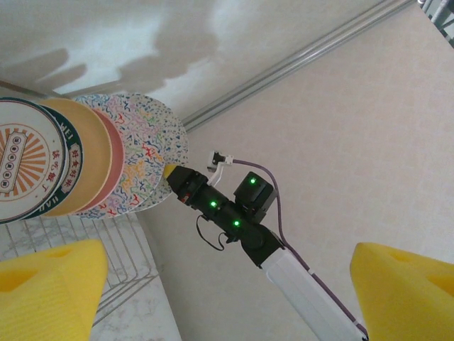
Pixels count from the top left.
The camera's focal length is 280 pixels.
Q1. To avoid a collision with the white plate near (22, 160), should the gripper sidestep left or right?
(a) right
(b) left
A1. (a) right

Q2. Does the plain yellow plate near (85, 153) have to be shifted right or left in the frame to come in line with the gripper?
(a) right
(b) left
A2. (a) right

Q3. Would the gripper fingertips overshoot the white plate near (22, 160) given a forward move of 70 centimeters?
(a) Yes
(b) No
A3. (a) Yes

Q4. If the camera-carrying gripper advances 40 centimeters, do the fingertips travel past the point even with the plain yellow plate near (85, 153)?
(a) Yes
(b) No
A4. (a) Yes

